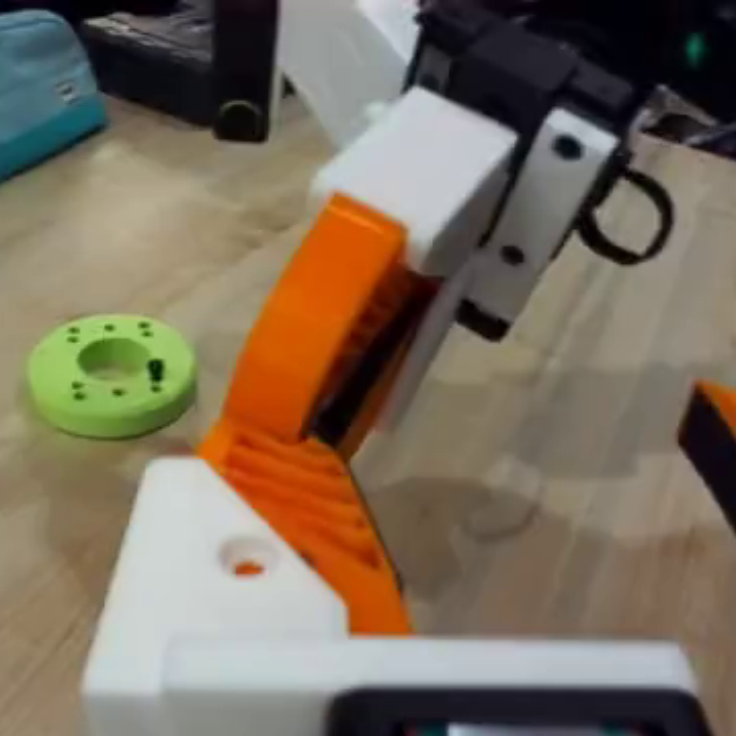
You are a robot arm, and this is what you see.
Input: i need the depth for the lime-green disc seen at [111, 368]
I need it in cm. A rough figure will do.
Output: Around 42 cm.
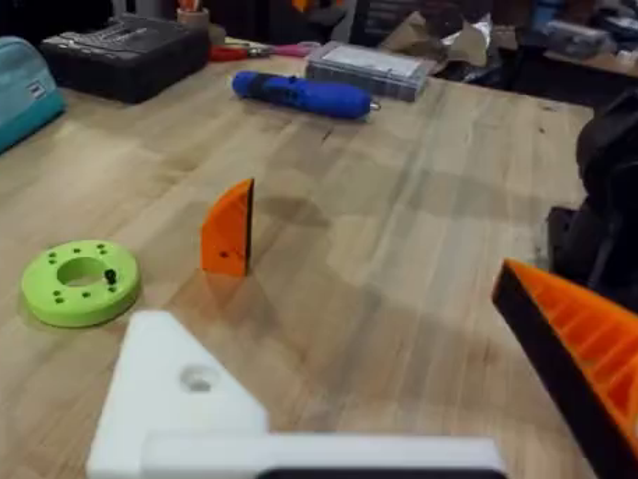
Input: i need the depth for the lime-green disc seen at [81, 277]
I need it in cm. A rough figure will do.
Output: Around 42 cm.
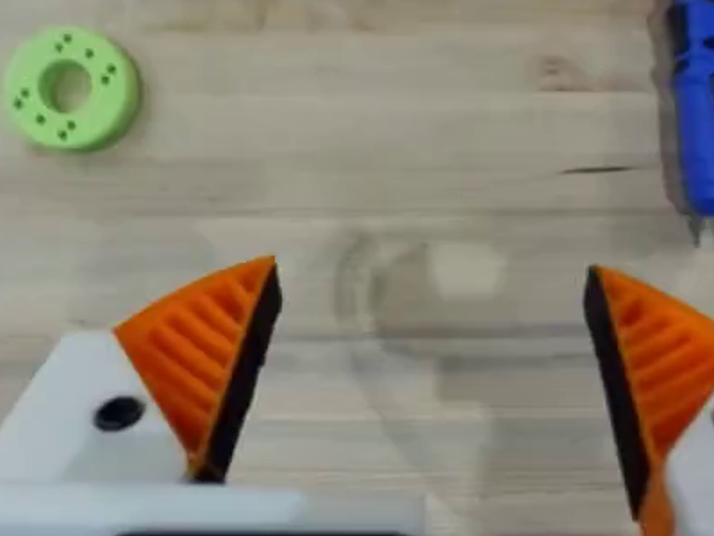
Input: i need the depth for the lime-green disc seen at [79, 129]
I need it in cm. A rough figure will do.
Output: Around 46 cm.
